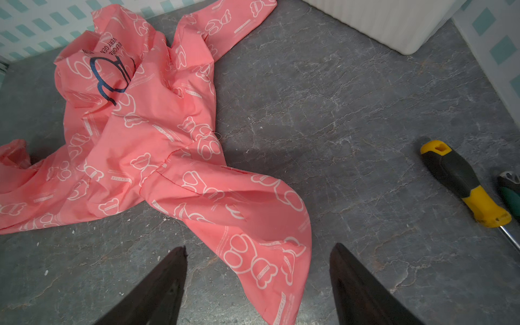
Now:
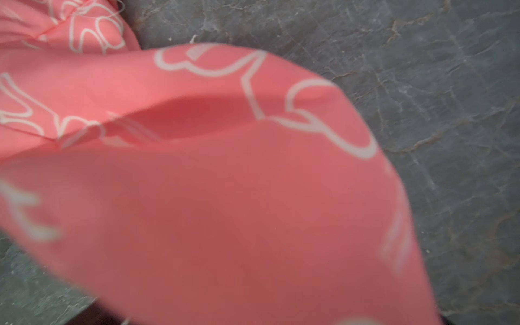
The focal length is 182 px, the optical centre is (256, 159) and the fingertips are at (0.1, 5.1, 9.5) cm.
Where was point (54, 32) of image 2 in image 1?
[191, 145]
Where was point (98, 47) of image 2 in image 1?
[208, 152]
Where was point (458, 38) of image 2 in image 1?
[357, 168]
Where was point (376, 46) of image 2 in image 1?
[326, 166]
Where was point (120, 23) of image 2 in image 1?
[218, 143]
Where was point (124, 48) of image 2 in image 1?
[220, 154]
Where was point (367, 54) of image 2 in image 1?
[322, 169]
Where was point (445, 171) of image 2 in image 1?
[354, 223]
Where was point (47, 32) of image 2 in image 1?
[189, 145]
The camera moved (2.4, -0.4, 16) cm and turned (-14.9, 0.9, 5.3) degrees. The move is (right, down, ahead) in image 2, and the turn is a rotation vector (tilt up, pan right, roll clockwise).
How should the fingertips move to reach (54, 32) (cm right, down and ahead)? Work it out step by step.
In image 1: (191, 145)
Lens distortion: small
Corrected for the turn = (191, 145) rotated by (14.9, -0.9, -5.3) degrees = (181, 102)
Disparity in x = 181 − 54 = 127 px
Pixels from centre = 181 − 256 = -75 px
Depth = (focal length × move right − pixels from centre × move ahead) / disparity = (182 × 2.4 − (-75) × 16) / 127 = (436.8 − (-1200)) / 127 = 1636.8 / 127 = 12.9 cm
Right of the camera ≈ -14.3 cm
Down from the camera ≈ -8.4 cm
From the fingertips = (right, down, depth) − fingertips = (-14.3, -8.4, 12.9) − (0.1, 5.1, 9.5) = (-14.4, -13.5, 3.4) cm
Between the fingers? no
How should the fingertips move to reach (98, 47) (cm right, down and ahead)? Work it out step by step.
In image 1: (208, 152)
Lens distortion: small
Corrected for the turn = (208, 152) rotated by (14.9, -0.9, -5.3) degrees = (200, 108)
Disparity in x = 200 − 98 = 102 px
Pixels from centre = 200 − 256 = -56 px
Depth = (focal length × move right − pixels from centre × move ahead) / disparity = (182 × 2.4 − (-56) × 16) / 102 = (436.8 − (-896)) / 102 = 1332.8 / 102 = 13.1 cm
Right of the camera ≈ -11.4 cm
Down from the camera ≈ -7.6 cm
From the fingertips = (right, down, depth) − fingertips = (-11.4, -7.6, 13.1) − (0.1, 5.1, 9.5) = (-11.5, -12.7, 3.6) cm
Between the fingers? no
